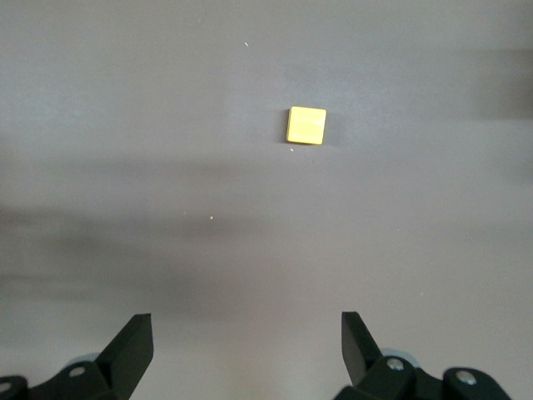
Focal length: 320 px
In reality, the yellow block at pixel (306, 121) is 0.051 meters wide.
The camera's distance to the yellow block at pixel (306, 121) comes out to 0.462 meters.
